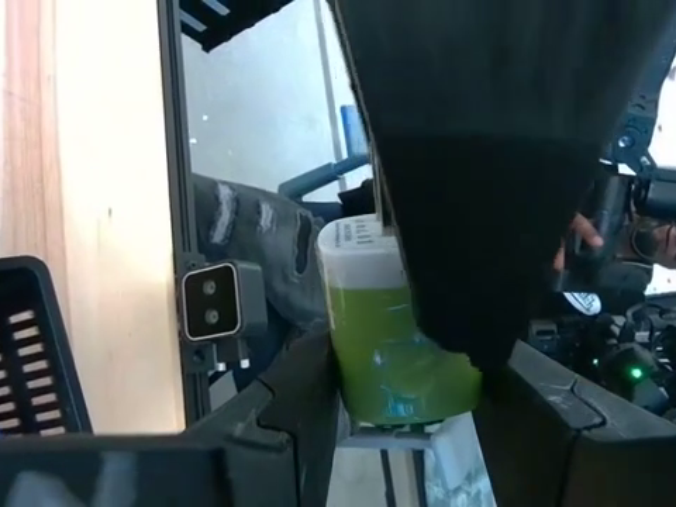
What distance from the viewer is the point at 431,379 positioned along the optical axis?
79mm

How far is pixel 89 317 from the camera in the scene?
0.821ft

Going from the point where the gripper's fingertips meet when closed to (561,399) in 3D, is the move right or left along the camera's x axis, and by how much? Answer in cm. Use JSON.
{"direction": "right", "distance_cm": 1.7}

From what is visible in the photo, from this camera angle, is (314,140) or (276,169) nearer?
(276,169)

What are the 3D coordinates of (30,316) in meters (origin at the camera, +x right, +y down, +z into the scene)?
(-0.122, 0.025, 0.186)

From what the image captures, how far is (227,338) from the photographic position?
0.277 m

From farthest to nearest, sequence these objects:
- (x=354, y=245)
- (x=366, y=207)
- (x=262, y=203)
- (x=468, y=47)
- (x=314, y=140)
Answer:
(x=314, y=140)
(x=366, y=207)
(x=262, y=203)
(x=354, y=245)
(x=468, y=47)

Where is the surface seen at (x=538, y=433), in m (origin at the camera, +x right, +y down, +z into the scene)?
(0.030, 0.027, 0.067)

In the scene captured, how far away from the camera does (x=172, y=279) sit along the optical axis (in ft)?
0.986

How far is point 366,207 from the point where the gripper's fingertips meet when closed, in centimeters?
85.4

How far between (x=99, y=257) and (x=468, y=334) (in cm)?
25.1

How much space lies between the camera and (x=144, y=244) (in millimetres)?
289

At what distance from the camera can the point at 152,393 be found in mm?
269

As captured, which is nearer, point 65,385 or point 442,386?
point 442,386

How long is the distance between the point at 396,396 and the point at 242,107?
175.3 cm

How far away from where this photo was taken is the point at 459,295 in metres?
0.060

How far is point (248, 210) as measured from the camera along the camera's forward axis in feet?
2.401

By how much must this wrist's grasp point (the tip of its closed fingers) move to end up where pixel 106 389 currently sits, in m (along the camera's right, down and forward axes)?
(-0.139, 0.052, 0.139)

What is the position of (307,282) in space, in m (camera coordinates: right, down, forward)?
(-0.049, 0.048, 0.755)

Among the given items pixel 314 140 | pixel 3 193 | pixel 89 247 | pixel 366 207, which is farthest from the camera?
pixel 314 140

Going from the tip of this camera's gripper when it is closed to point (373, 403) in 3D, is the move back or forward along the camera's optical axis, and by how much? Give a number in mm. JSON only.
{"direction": "back", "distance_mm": 26}

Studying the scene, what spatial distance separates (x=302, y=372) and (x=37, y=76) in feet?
0.882

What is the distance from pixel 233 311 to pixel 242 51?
1.752m

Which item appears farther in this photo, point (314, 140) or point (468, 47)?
point (314, 140)

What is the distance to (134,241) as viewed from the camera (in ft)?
0.931

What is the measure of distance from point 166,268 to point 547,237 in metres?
0.279

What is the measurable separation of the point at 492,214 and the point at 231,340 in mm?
245
